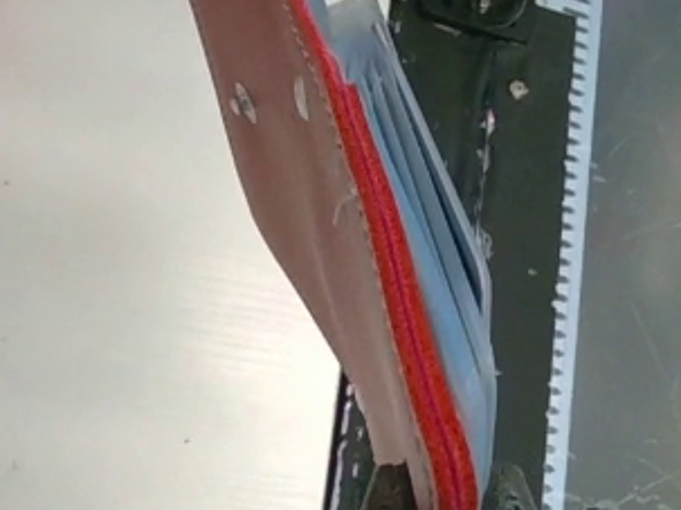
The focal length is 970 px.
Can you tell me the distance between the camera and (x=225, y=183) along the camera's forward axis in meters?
0.515

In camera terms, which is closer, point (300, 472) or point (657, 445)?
point (300, 472)

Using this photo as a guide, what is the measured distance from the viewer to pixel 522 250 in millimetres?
545

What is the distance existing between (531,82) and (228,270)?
0.216 m

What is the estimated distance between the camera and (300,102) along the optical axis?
0.137 metres

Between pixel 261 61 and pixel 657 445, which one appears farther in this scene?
pixel 657 445

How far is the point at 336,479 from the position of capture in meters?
0.482

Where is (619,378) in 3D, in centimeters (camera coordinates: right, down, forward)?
(16.0, 7.0, 53.7)

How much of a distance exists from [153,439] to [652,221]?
0.315 m

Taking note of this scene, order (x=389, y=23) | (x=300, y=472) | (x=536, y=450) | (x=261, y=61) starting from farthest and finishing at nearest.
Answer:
(x=389, y=23) > (x=536, y=450) > (x=300, y=472) > (x=261, y=61)

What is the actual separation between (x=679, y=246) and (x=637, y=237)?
0.099 feet

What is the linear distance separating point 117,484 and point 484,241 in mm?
230

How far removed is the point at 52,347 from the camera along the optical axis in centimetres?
47.0

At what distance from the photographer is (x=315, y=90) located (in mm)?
130

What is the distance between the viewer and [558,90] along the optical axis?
58.2 centimetres

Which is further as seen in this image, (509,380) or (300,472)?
(509,380)

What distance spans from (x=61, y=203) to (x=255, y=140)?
35.4cm

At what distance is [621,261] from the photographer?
56.1cm

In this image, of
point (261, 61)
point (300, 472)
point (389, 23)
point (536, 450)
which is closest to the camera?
point (261, 61)

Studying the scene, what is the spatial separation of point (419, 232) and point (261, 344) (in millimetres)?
391

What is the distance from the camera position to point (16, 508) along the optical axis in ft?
1.458

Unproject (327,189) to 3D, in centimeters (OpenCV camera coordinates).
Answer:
(-0.1, -0.8, 13.2)

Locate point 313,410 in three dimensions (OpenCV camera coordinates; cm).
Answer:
(-1.2, 7.9, 49.1)
